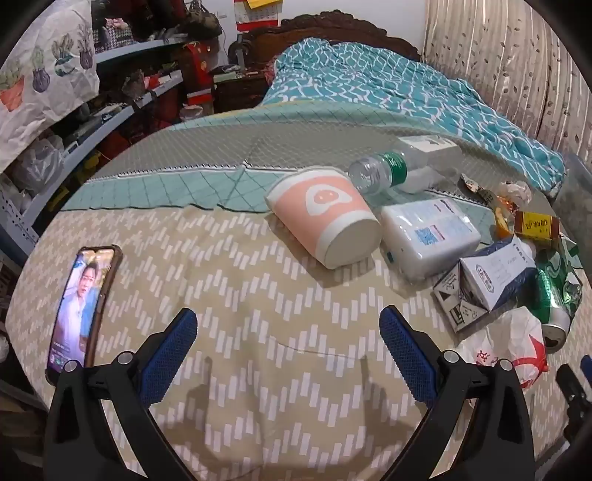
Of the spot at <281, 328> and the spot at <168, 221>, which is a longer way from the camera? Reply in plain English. I'd go with the spot at <168, 221>.
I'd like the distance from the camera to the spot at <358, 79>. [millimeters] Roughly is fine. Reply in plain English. About 970mm.
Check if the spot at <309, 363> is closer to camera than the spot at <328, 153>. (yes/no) Yes
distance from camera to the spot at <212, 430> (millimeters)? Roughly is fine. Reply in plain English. I'd say 125mm.
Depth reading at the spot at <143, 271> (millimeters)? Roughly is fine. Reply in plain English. Roughly 219mm.
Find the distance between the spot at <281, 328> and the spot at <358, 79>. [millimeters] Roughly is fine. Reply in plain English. Best guess: 1338mm.
